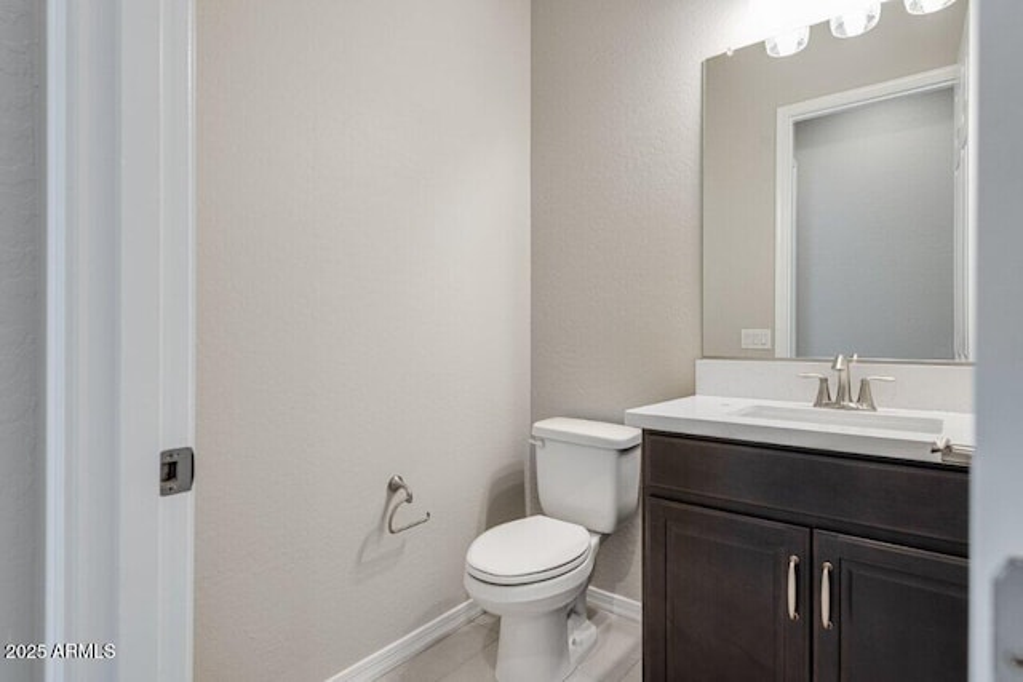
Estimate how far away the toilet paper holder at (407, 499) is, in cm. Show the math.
Edge pixels: (398, 474), (398, 534)
Real size ~ 19.7 cm
Size in the image = 534 - 474 = 60 px
Focal length ~ 550 px
Distance = focal length * real size / size in the image = 550 * 19.7 / 60 = 180.6 cm
